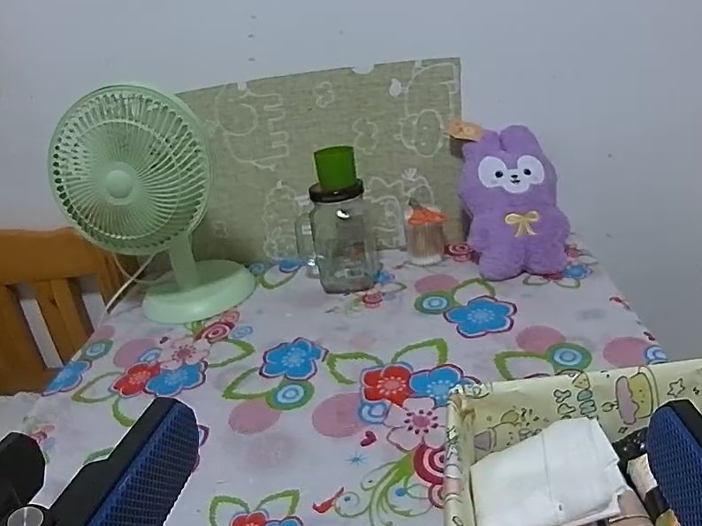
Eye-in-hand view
[request] Hey, which is nearer the camera, the white cloth at (560, 478) or the purple plush rabbit?
[reply] the white cloth
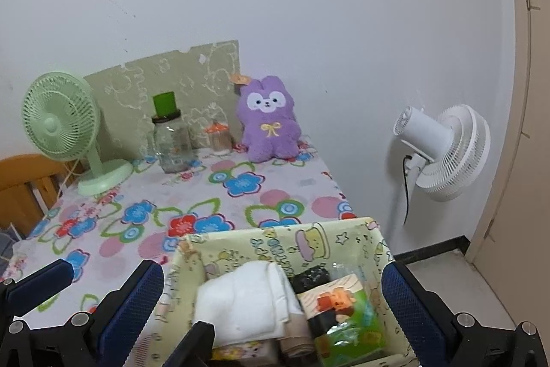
[request] Hey, which is nearer the camera, the pale yellow cartoon-print basket or the purple plush?
[reply] the pale yellow cartoon-print basket
